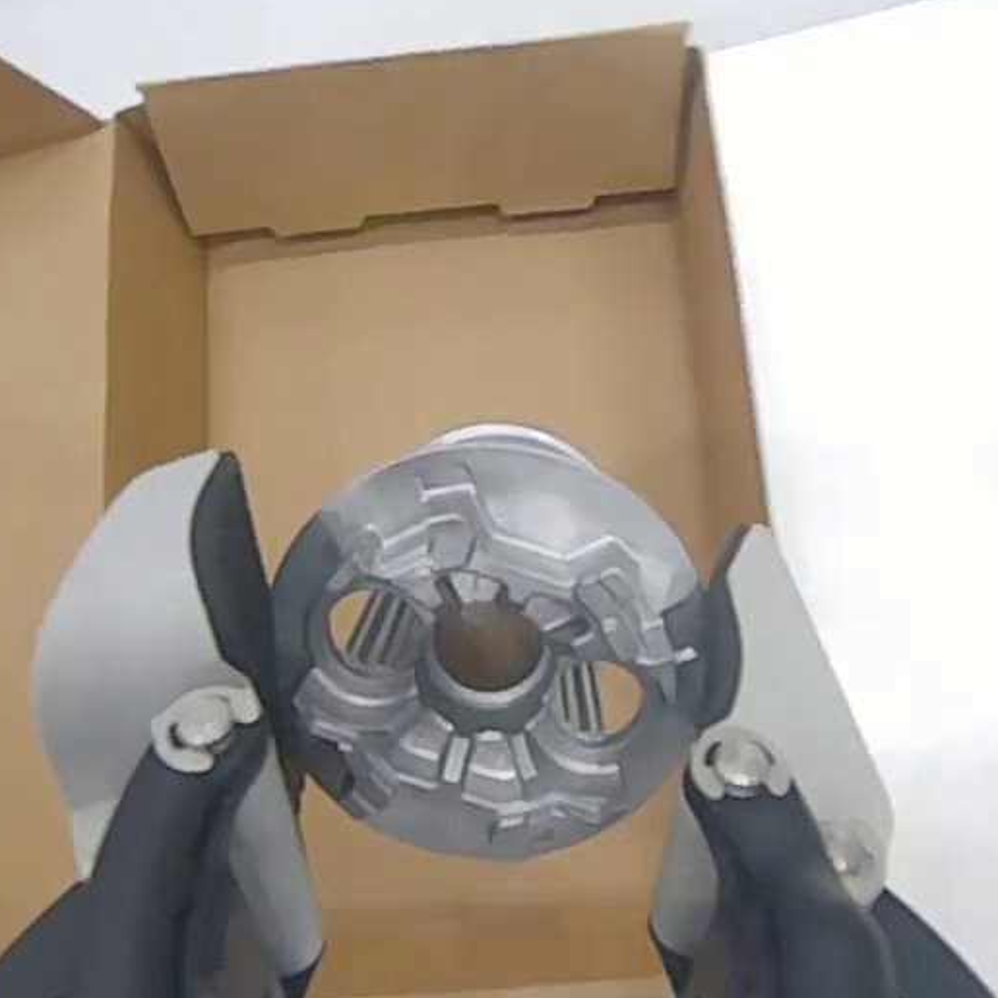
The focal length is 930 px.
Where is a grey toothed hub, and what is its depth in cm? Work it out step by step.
Position in the image: (485, 619)
Edge pixels: (303, 749), (683, 548)
Size in the image = √((683 - 303)² + (749 - 548)²) = 430 px
Physical size ≈ 5.5 cm
Distance from the camera = focal length · physical size / size in the image = 930 · 5.5 / 430 = 11.9 cm
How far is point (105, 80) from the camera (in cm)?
103.4
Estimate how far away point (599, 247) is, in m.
0.375
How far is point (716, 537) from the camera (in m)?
0.344
